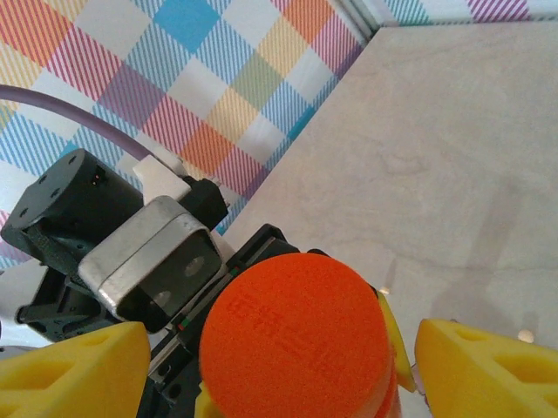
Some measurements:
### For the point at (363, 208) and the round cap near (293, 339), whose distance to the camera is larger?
That would be the point at (363, 208).

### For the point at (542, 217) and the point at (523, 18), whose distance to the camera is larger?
That would be the point at (523, 18).

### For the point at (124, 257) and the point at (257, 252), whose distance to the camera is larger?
That would be the point at (257, 252).

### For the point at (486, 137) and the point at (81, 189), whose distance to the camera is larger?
That would be the point at (486, 137).

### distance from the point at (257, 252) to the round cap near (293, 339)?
Close to 10.1 cm.

